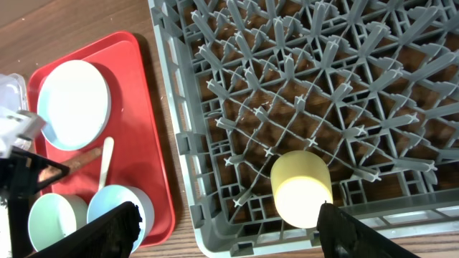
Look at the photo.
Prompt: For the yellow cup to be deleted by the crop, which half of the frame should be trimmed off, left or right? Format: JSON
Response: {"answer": "right"}

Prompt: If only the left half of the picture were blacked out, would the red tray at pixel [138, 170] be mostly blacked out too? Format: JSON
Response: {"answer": "yes"}

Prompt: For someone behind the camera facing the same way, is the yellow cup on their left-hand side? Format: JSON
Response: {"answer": "no"}

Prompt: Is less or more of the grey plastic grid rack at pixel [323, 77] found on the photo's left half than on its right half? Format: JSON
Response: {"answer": "less"}

